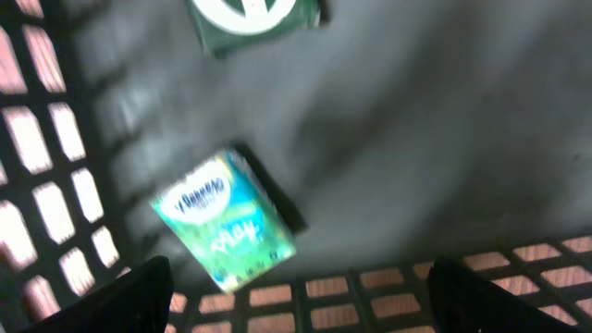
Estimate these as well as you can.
<question>Any idea how wide the teal packet @ (215,207) is? Reply in plain English.</question>
<answer>Somewhere near 0.053 meters.</answer>
